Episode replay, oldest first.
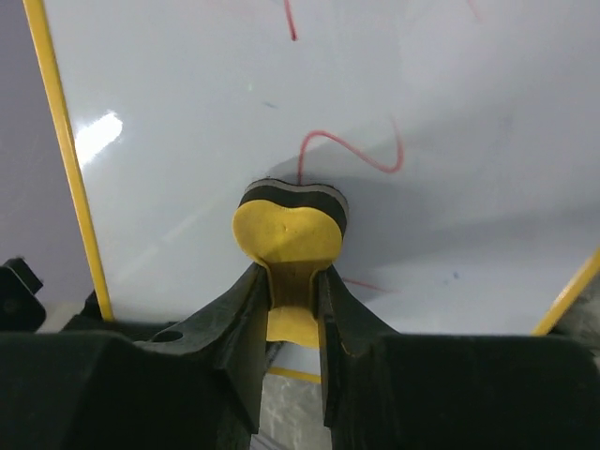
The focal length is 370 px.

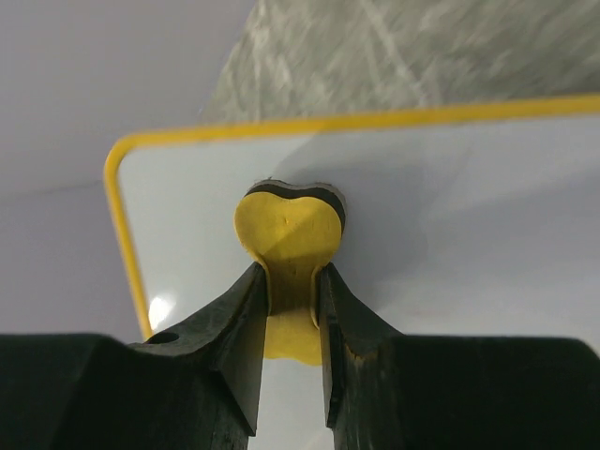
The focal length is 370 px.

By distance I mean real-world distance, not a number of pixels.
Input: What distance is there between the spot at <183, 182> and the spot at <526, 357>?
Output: approx. 5.4 inches
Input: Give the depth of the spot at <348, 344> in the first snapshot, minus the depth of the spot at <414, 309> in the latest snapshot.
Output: -3.0 inches
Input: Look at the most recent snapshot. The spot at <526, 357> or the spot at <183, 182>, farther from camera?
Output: the spot at <183, 182>
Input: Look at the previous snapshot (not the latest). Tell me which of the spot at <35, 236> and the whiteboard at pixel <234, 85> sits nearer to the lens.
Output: the whiteboard at pixel <234, 85>
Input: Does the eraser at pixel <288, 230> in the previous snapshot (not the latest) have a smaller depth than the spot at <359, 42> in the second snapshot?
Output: yes
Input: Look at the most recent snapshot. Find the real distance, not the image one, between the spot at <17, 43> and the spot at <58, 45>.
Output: approx. 1.1 inches
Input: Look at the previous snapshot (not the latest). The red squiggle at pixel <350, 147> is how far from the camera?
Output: approx. 5.1 inches
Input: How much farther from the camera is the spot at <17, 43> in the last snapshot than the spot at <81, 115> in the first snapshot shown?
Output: 6.1 inches
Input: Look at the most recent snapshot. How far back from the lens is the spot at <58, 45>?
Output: approx. 11.8 inches
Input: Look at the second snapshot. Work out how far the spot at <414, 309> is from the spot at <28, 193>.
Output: approx. 26.4 inches
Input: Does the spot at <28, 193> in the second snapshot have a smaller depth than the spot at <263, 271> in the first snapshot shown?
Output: no
